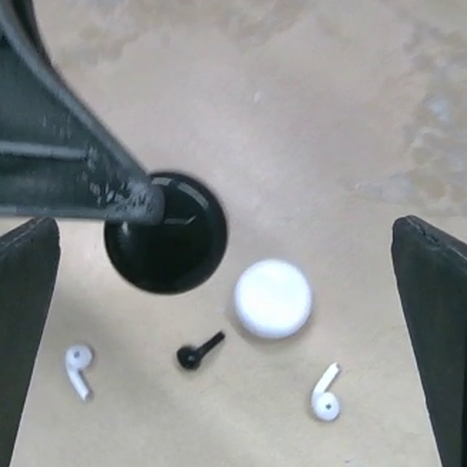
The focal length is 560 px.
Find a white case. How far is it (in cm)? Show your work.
Position in the image: (273, 299)
Edge pixels: (272, 259), (272, 339)
Apparent size = 339 − 259 = 80 px
Actual size ≈ 5.0 cm
Distance = focal length × actual size ÷ apparent size = 560 × 5.0 ÷ 80 = 35.0 cm
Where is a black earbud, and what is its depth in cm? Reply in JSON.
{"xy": [199, 352], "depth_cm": 34.5}
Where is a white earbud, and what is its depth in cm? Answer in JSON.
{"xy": [77, 373], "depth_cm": 34.8}
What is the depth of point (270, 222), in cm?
39.2
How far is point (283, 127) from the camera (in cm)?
42.6
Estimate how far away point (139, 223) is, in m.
0.21
